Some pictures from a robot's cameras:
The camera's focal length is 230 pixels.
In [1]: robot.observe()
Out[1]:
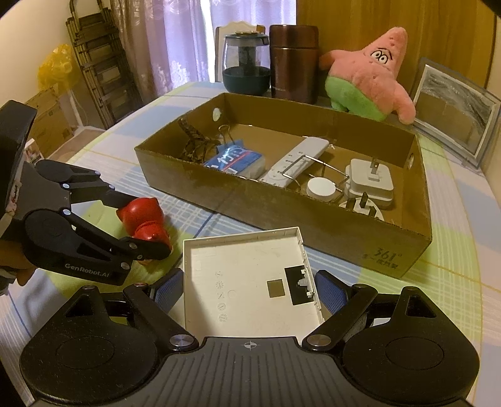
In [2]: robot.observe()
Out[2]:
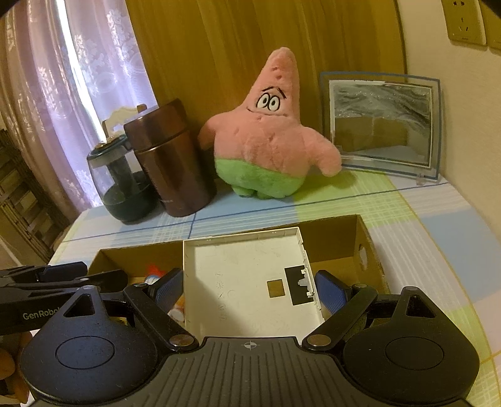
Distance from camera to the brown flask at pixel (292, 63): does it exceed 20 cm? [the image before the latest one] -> Yes.
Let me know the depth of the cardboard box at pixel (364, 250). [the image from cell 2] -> Around 20.3 cm.
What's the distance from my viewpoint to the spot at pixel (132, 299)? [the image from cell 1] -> Around 7.6 cm.
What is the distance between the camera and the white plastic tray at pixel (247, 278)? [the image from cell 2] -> Around 14.3 cm.
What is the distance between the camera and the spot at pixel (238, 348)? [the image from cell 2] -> Around 5.5 cm.
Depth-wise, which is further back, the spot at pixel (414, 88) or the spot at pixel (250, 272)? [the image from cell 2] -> The spot at pixel (414, 88).
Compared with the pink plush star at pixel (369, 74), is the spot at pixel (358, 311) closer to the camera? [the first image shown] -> Yes.
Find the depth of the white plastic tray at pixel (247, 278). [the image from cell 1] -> Around 14.4 cm.
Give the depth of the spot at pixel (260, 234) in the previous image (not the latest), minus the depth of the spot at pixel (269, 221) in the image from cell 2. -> -18.8 cm.
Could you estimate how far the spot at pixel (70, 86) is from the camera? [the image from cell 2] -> Around 96.3 cm.
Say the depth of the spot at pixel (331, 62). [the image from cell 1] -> Around 41.3 cm.
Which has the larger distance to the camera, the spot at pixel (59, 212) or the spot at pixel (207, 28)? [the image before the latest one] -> The spot at pixel (207, 28).
